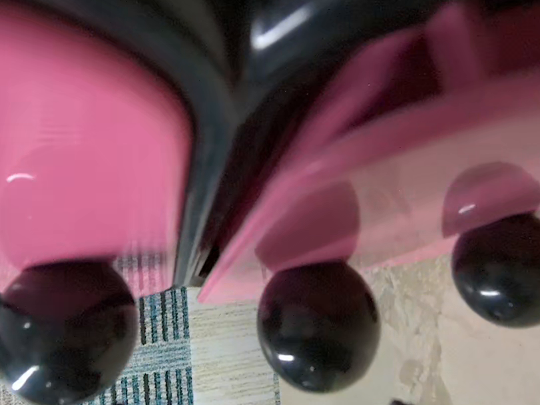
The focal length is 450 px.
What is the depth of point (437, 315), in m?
0.22
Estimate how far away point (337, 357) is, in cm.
11.7
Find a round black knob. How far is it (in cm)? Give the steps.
Position in the image: (313, 346)
Edges: (259, 339), (377, 318)
Span in pixels = sqrt((377 - 259)^2 + (339 - 318)^2) = 120 px
Physical span ≈ 3.3 cm
Distance = focal length * physical span / span in pixels = 450 * 3.3 / 120 = 12.4 cm
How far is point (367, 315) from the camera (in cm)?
12.2
